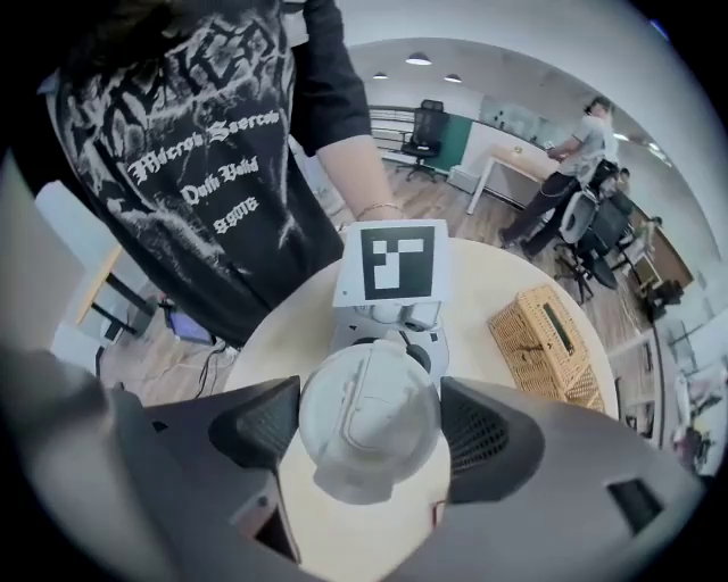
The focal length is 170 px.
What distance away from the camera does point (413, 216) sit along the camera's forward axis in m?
1.767

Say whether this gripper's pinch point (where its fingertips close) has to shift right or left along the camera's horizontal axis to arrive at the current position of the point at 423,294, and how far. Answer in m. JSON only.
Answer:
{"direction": "right", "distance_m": 0.050}

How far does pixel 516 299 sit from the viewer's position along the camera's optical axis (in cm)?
23.0

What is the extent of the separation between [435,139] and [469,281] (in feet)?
9.662

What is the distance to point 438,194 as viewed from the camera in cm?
205.9

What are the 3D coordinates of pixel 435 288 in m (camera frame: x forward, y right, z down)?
(0.125, 0.051, -0.004)

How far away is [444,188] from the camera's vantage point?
218.3 cm

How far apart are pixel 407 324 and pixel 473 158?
3154mm

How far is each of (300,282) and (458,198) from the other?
254.6 centimetres

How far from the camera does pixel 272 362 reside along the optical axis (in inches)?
11.02

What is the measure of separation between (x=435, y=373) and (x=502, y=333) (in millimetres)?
217

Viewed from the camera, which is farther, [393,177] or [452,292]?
[393,177]

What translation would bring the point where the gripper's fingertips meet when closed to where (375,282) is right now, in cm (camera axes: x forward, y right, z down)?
(1.9, 1.3, -6.1)

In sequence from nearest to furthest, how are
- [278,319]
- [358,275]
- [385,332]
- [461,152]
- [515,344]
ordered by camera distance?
[358,275]
[385,332]
[515,344]
[278,319]
[461,152]

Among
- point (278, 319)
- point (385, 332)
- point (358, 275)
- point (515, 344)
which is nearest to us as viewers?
point (358, 275)

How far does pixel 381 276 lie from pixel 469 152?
3165mm

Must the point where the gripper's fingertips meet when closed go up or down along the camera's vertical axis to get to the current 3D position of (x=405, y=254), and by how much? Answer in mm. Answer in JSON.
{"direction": "up", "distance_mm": 81}

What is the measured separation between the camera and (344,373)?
0.250 feet

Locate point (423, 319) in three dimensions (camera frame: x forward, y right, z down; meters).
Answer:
(0.130, 0.044, 0.021)

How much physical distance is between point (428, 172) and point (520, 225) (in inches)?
71.09

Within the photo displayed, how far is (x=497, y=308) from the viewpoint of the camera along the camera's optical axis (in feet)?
1.086

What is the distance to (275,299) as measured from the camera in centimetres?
33.1

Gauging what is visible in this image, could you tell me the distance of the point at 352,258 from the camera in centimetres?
12.1

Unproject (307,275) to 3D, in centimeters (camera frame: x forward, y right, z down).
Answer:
(37.3, -13.6, -4.0)

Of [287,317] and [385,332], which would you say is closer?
[385,332]

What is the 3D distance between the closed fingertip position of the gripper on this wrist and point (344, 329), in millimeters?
64

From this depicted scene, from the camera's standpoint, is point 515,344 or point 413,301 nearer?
point 413,301
